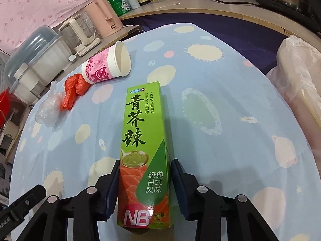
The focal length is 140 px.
> Can the hand, opened 20 millimeters, get around the green box near (144, 136)? True or false?
false
> Could you estimate how far the green box near (144, 136) is from the camera in millimetres? Number only.
117
